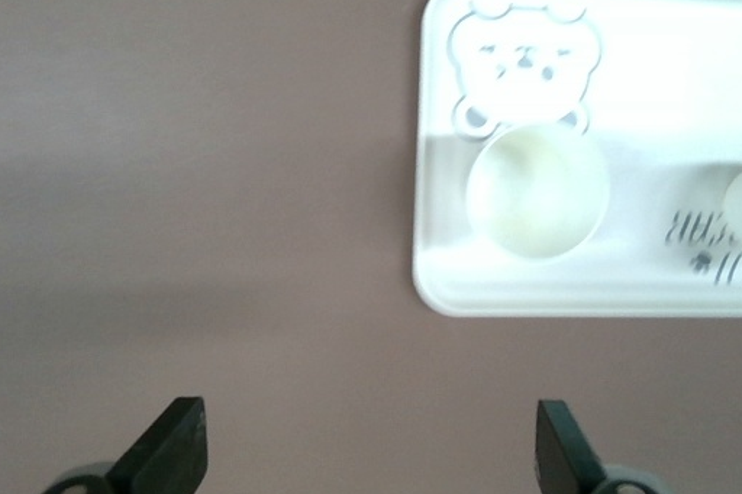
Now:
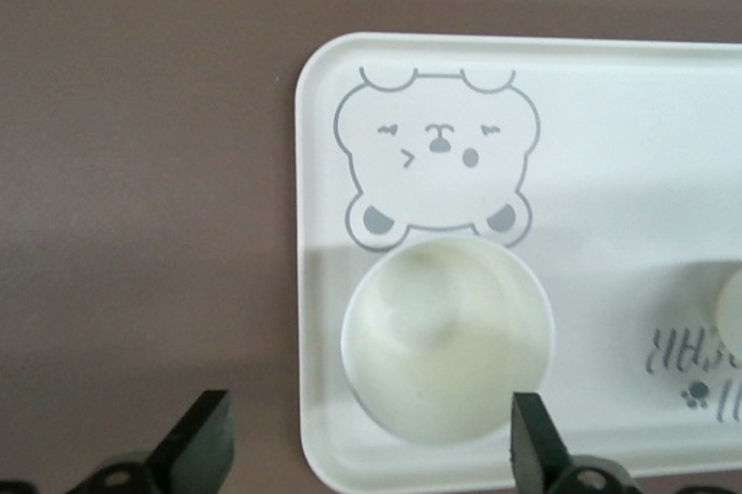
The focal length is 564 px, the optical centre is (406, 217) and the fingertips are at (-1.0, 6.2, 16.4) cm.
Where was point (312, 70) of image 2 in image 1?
[435, 1]
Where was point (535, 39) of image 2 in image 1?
out of view
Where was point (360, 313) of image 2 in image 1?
[463, 183]
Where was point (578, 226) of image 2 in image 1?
[624, 131]
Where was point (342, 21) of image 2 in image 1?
out of view
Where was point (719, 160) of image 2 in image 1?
[738, 84]
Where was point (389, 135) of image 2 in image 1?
[488, 53]
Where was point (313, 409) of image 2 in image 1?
[423, 252]
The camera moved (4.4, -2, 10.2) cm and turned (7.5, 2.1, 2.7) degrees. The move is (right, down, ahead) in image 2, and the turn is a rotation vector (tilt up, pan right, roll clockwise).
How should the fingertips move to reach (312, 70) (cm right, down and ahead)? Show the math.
Same point in image 1: (435, 1)
Lens distortion: small
With the camera's turn undone = (435, 1) rotated by (-7.5, -2.1, -2.7) degrees = (405, 82)
Parallax in x = 405 - 312 = 93 px
Pixels from centre = 405 - 406 = -1 px
Depth = (focal length · move right - pixels from centre · move ahead) / parallax = (564 · 4.4 - (-1) · 10.2) / 93 = (2481.6 - (-10.2)) / 93 = 2491.8 / 93 = 26.8 cm
Right of the camera = (x - centre x) · depth / focal length = (312 - 406) · 26.8 / 564 = -4.5 cm
Down from the camera = (y - centre y) · depth / focal length = (70 - 217) · 26.8 / 564 = -7.0 cm
From the fingertips = (right, down, depth) - fingertips = (-4.5, -7.0, 26.8) - (-1.0, 6.2, 16.4) = (-3.5, -13.2, 10.4) cm
Is that point where the fingertips would close? no
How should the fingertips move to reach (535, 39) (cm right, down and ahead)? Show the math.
Same point in image 1: out of view, so can't triangulate
Depth ≈ 27.2 cm
Right of the camera = (x - centre x) · depth / focal length = (535 - 406) · 27.2 / 564 = 6.2 cm
Down from the camera = (y - centre y) · depth / focal length = (39 - 217) · 27.2 / 564 = -8.6 cm
From the fingertips = (right, down, depth) - fingertips = (6.2, -8.6, 27.2) - (-1.0, 6.2, 16.4) = (7.2, -14.8, 10.8) cm
Is that point where the fingertips would close? no
